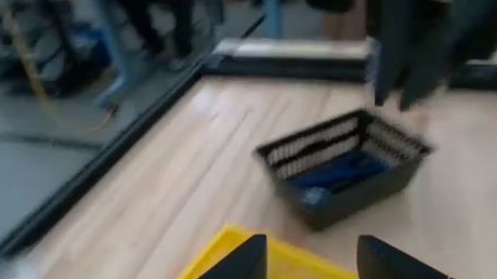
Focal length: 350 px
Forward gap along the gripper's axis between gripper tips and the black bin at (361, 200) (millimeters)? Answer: Around 227 mm to go.
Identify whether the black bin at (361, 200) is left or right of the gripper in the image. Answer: The black bin at (361, 200)? right.
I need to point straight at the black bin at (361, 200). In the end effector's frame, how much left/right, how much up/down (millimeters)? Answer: It's 67 mm right and 70 mm down.
